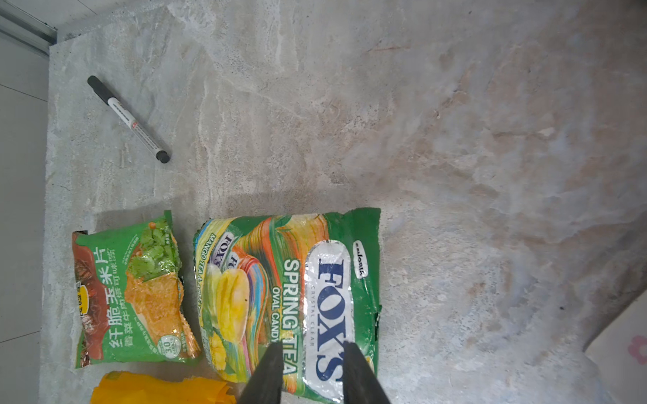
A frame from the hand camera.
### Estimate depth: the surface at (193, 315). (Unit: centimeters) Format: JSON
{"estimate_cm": 23.0}

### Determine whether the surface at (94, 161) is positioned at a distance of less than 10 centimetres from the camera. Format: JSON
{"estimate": false}

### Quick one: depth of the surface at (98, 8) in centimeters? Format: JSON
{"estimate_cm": 32.0}

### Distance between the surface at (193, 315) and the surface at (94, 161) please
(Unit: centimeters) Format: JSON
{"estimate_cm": 21.0}

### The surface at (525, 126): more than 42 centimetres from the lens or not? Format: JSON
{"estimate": false}

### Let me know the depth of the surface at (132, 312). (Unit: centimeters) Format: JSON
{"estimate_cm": 21.4}

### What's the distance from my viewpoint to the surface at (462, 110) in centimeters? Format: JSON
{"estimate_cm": 18.7}

